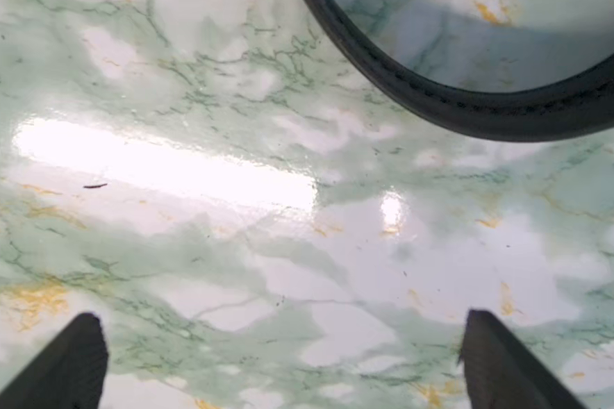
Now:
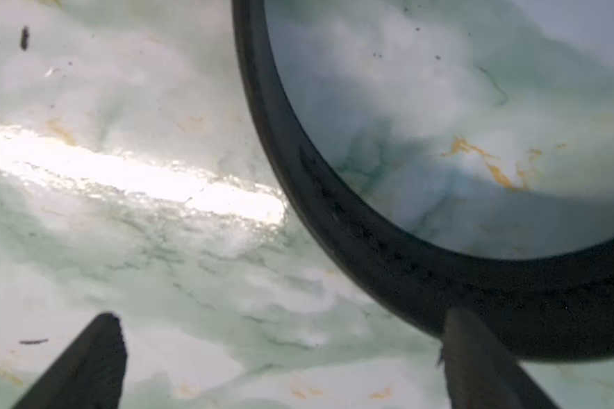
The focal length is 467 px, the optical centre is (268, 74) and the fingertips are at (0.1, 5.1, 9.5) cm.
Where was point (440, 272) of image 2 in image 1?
[436, 93]
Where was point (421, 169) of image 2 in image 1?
[418, 9]
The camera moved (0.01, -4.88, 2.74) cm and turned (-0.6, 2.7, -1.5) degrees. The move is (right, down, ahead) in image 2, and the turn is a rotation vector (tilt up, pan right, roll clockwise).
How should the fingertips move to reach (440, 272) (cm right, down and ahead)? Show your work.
In image 1: (436, 93)
Lens distortion: small
Corrected for the turn = (436, 93) rotated by (0.6, -2.7, 1.5) degrees = (411, 92)
Parallax in y = 92 - 272 = -180 px
Pixels from centre = 92 - 74 = 18 px
Depth = (focal length * move down - pixels from centre * move ahead) / parallax = (467 * (-4.88) - 18 * 2.74) / (-180) = (-2278.96 - 49.32) / (-180) = -2328.28 / (-180) = 12.9 cm
Right of the camera ~ 4.7 cm
Down from the camera ~ 5.1 cm
Offset = (right, down, depth) - fingertips = (4.7, 5.1, 12.9) - (0.1, 5.1, 9.5) = (4.6, 0.0, 3.4) cm
Between the fingers? no
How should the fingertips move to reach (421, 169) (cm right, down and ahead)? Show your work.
In image 1: (418, 9)
Lens distortion: small
Corrected for the turn = (418, 9) rotated by (0.6, -2.7, 1.5) degrees = (396, 9)
Parallax in y = 9 - 169 = -160 px
Pixels from centre = 9 - 74 = -65 px
Depth = (focal length * move down - pixels from centre * move ahead) / parallax = (467 * (-4.88) - (-65) * 2.74) / (-160) = (-2278.96 - (-178.1)) / (-160) = -2100.86 / (-160) = 13.1 cm
Right of the camera ~ 4.3 cm
Down from the camera ~ 2.5 cm
Offset = (right, down, depth) - fingertips = (4.3, 2.5, 13.1) - (0.1, 5.1, 9.5) = (4.2, -2.6, 3.6) cm
Between the fingers? no
